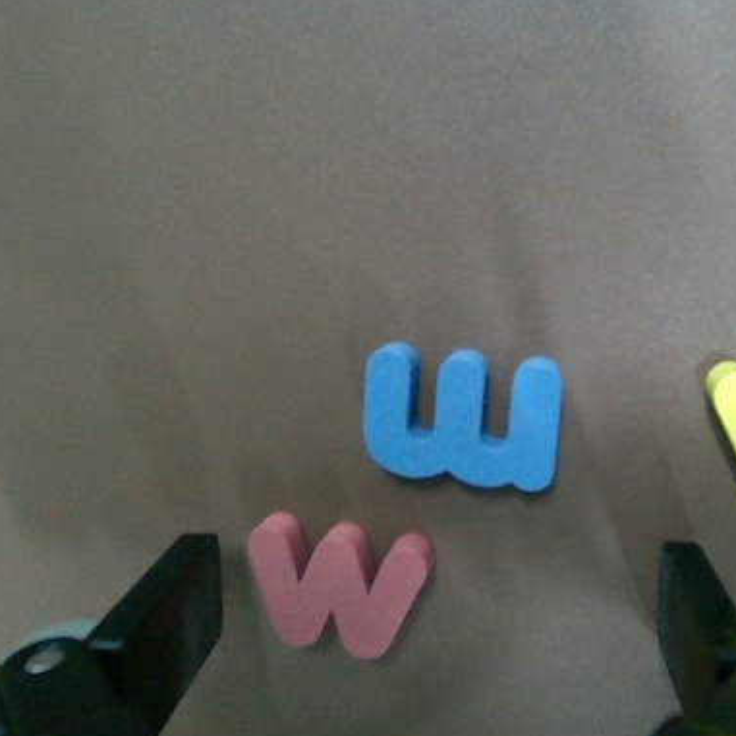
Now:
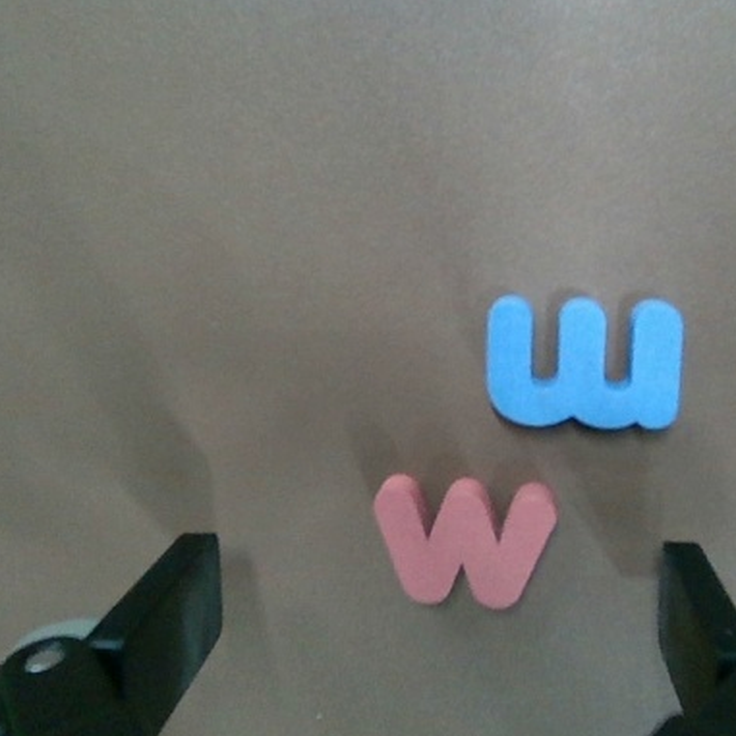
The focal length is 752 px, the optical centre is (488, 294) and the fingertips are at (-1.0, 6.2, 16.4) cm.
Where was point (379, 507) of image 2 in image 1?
[253, 545]
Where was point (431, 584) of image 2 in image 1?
[301, 628]
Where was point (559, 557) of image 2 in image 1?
[431, 612]
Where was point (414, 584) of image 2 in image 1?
[284, 626]
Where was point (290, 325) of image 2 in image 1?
[185, 355]
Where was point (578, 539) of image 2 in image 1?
[452, 596]
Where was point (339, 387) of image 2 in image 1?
[227, 420]
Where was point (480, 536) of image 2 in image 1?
[350, 584]
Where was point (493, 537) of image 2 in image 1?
[364, 586]
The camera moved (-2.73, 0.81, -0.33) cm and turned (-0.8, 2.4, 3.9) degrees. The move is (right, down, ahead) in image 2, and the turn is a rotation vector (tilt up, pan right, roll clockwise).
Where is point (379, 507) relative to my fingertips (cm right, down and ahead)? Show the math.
In image 1: (253, 545)
Lens distortion: small
With the camera's turn undone = (253, 545) rotated by (0.8, -2.4, -3.9) degrees = (237, 553)
Parallax in x = 237 - 379 = -142 px
Pixels from centre = 237 - 488 = -251 px
Depth = (focal length * move right - pixels from centre * move ahead) / parallax = (752 * (-2.73) - (-251) * (-0.33)) / (-142) = (-2052.96 - 82.83) / (-142) = -2135.79 / (-142) = 15.0 cm
Right of the camera = (x - centre x) * depth / focal length = (379 - 488) * 15.0 / 752 = -2.2 cm
Down from the camera = (y - centre y) * depth / focal length = (507 - 294) * 15.0 / 752 = 4.2 cm
Offset = (right, down, depth) - fingertips = (-2.2, 4.2, 15.0) - (-1.0, 6.2, 16.4) = (-1.2, -2.0, -1.4) cm
Between the fingers? no
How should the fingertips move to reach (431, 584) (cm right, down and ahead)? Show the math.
In image 1: (301, 628)
Lens distortion: small
With the camera's turn undone = (301, 628) rotated by (0.8, -2.4, -3.9) degrees = (292, 632)
Parallax in x = 292 - 431 = -139 px
Pixels from centre = 292 - 488 = -196 px
Depth = (focal length * move right - pixels from centre * move ahead) / parallax = (752 * (-2.73) - (-196) * (-0.33)) / (-139) = (-2052.96 - 64.68) / (-139) = -2117.64 / (-139) = 15.2 cm
Right of the camera = (x - centre x) * depth / focal length = (431 - 488) * 15.2 / 752 = -1.2 cm
Down from the camera = (y - centre y) * depth / focal length = (584 - 294) * 15.2 / 752 = 5.9 cm
Offset = (right, down, depth) - fingertips = (-1.2, 5.9, 15.2) - (-1.0, 6.2, 16.4) = (-0.2, -0.3, -1.2) cm
Between the fingers? yes
